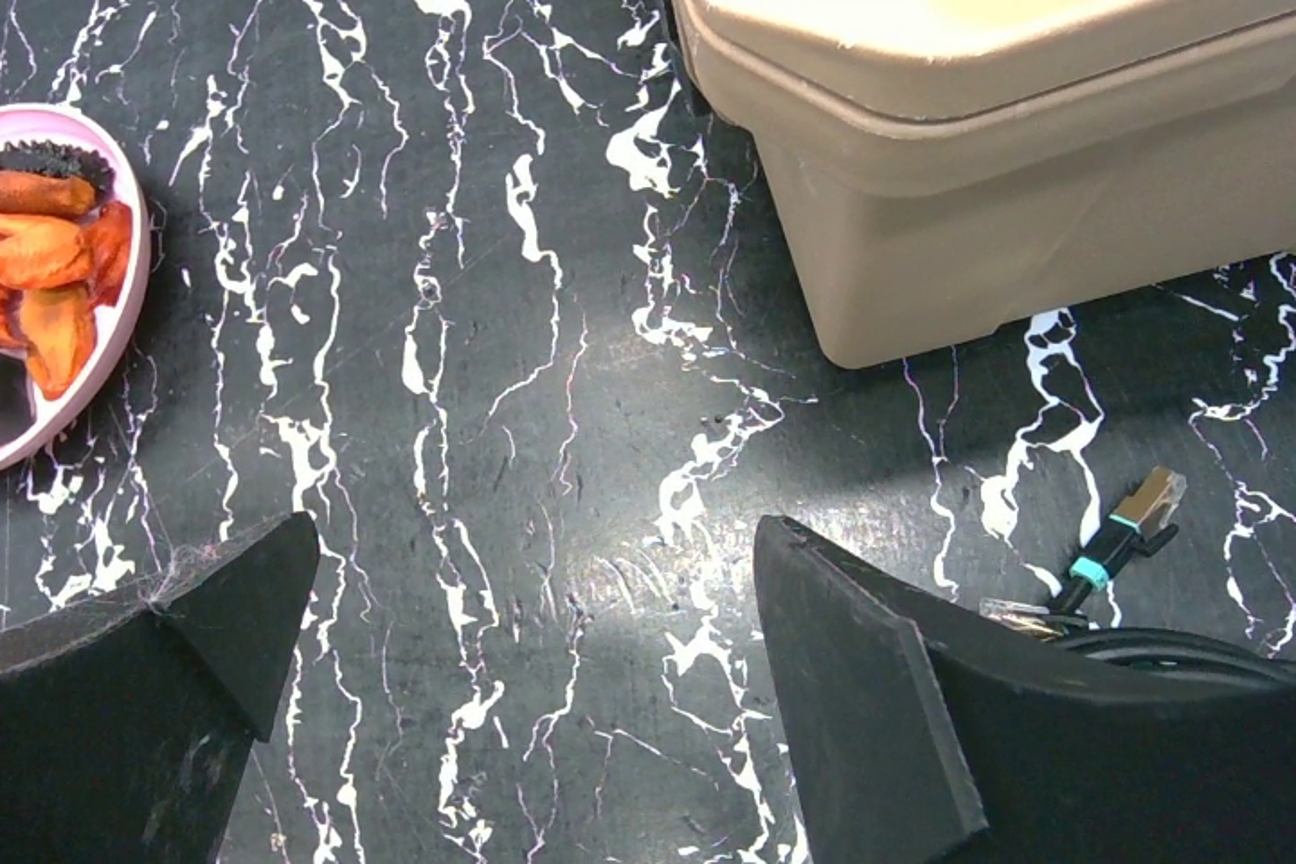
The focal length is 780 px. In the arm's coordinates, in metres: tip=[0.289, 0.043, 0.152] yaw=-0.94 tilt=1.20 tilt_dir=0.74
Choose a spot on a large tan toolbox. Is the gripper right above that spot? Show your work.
Large tan toolbox: pixel (1035, 153)
Spot straight below the gripper: (647, 604)
Offset right in the image ≈ 0.093 m
Offset up in the image ≈ 0.052 m
Image right, in the arm's axes = (cos(yaw), sin(yaw)) = (cos(-0.94), sin(-0.94)) = (0.590, -0.808)
Image up, in the arm's axes = (-sin(yaw), cos(yaw)) = (0.808, 0.590)
Move = offset right × image right + offset up × image up = 0.093 × (0.590, -0.808) + 0.052 × (0.808, 0.590) = (0.097, -0.044) m
Goal = tip + move = (0.289, 0.043) + (0.097, -0.044) = (0.386, -0.001) m
Distance to move = √(0.097² + (-0.044)²) = 0.107 m
Lined up (within 0.02 m)? 0.107 ≥ 0.02, so no
